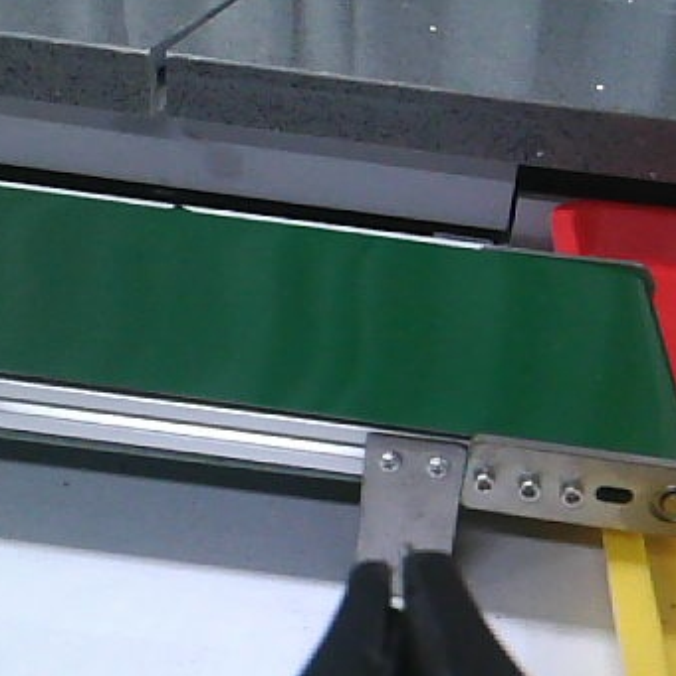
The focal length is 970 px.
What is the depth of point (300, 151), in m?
0.624
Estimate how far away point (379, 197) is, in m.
0.637
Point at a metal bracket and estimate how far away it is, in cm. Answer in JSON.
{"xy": [413, 474], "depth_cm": 32.2}
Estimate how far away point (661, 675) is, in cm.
29.5
